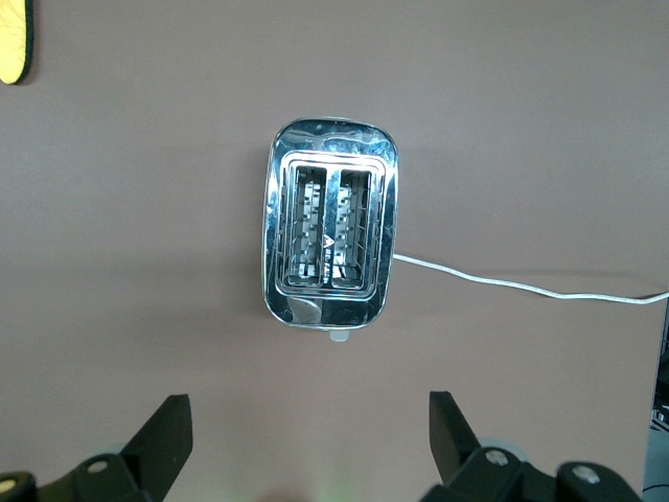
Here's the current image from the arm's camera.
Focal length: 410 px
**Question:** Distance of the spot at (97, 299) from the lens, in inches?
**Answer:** 25.4 inches.

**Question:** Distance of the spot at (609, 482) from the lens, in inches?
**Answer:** 3.6 inches.

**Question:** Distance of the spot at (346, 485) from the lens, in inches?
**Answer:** 28.0 inches.

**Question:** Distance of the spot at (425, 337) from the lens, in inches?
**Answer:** 27.0 inches.

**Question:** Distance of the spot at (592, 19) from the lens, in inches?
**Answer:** 24.9 inches.

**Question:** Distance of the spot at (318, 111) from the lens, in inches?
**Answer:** 24.7 inches.

